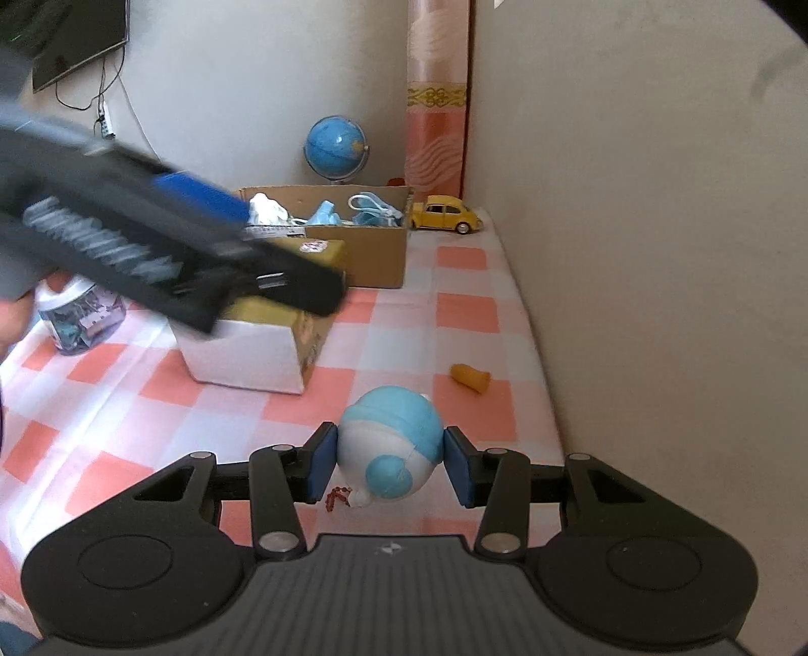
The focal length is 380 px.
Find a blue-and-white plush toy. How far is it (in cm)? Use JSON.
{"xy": [391, 429], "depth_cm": 12.5}
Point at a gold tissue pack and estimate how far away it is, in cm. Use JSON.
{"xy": [263, 347], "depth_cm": 22.6}
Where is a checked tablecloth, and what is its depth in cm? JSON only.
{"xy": [469, 308], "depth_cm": 33.5}
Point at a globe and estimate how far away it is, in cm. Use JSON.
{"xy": [335, 147], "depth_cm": 102.9}
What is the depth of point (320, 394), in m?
0.25
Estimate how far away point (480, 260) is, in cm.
41.2
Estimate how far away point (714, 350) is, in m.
0.10
